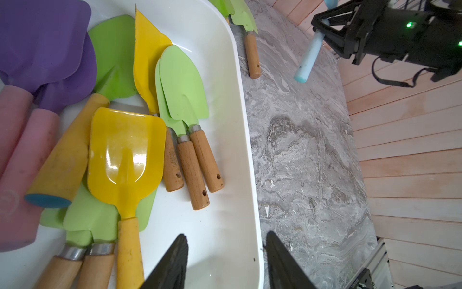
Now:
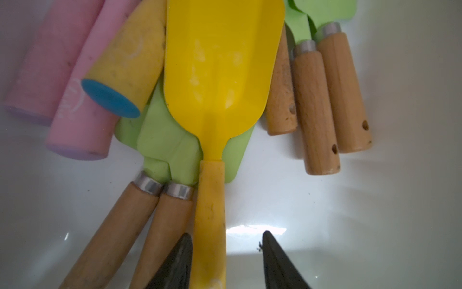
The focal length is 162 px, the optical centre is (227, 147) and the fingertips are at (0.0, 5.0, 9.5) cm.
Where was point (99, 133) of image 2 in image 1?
[33, 224]
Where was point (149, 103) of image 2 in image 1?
[75, 193]
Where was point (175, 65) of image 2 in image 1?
[96, 166]
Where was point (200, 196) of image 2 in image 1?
[120, 246]
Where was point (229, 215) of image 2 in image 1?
[144, 253]
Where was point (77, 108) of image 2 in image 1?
[13, 212]
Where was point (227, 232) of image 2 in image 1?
[144, 267]
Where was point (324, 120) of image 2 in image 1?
[196, 178]
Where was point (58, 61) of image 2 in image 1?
out of view
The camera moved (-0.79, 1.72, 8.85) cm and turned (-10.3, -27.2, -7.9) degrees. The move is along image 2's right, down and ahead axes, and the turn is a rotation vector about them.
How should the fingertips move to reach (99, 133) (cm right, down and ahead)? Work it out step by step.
In image 1: (33, 224)
Lens distortion: small
With the camera's turn undone = (33, 224) rotated by (10.3, 27.2, 7.9) degrees = (159, 160)
Shift in x = 159 − 99 = 60 px
Pixels from centre = 159 − 227 = -68 px
Depth = (focal length × move right − pixels from centre × move ahead) ÷ shift = (162 × (-0.79) − (-68) × 8.85) ÷ 60 = (-127.98 − (-601.8)) ÷ 60 = 473.82 ÷ 60 = 7.9 cm
Right of the camera = (x − centre x) × depth ÷ focal length = (99 − 227) × 7.9 ÷ 162 = -6.2 cm
Down from the camera = (y − centre y) × depth ÷ focal length = (133 − 147) × 7.9 ÷ 162 = -0.7 cm
From the fingertips = (right, down, depth) − fingertips = (-6.2, -0.7, 7.9) − (0.0, 5.0, 9.5) = (-6.2, -5.7, -1.6) cm
Between the fingers? no
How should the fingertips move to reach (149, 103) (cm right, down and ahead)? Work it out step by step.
In image 1: (75, 193)
Lens distortion: small, but non-square pixels can throw off triangulation
Estimated depth ≈ 9.7 cm
Right of the camera = (x − centre x) × depth ÷ focal length = (149 − 227) × 9.7 ÷ 162 = -4.7 cm
Down from the camera = (y − centre y) × depth ÷ focal length = (103 − 147) × 9.7 ÷ 162 = -2.6 cm
From the fingertips = (right, down, depth) − fingertips = (-4.7, -2.6, 9.7) − (0.0, 5.0, 9.5) = (-4.7, -7.6, 0.2) cm
Between the fingers? no
